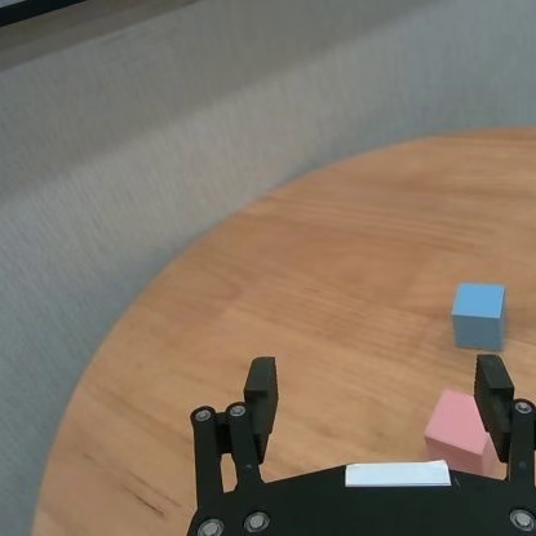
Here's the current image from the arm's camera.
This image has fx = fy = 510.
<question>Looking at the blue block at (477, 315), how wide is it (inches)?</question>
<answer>~1.3 inches</answer>
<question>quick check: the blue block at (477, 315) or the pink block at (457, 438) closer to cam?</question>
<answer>The pink block</answer>
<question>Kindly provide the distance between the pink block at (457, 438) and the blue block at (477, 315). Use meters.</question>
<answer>~0.084 meters</answer>
